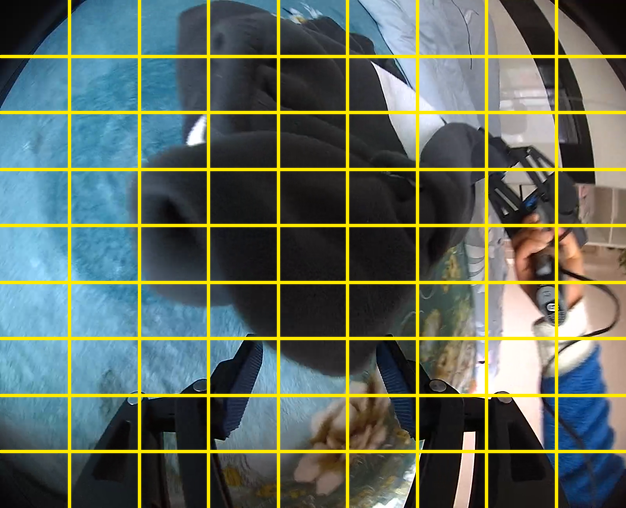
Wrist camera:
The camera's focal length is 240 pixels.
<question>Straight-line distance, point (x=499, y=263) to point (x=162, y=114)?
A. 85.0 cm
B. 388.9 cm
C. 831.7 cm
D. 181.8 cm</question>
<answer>A</answer>
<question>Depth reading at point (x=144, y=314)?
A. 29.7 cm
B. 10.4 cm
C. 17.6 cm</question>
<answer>B</answer>
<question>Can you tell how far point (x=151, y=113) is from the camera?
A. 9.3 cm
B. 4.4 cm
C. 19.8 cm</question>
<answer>A</answer>
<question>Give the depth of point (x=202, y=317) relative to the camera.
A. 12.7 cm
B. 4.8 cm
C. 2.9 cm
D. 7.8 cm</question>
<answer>A</answer>
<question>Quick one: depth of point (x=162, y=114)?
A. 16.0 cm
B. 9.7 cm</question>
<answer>B</answer>
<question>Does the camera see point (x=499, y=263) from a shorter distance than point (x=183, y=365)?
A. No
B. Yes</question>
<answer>A</answer>
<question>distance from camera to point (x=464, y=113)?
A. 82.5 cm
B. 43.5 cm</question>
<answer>B</answer>
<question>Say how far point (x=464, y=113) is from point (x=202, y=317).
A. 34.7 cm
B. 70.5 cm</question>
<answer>B</answer>
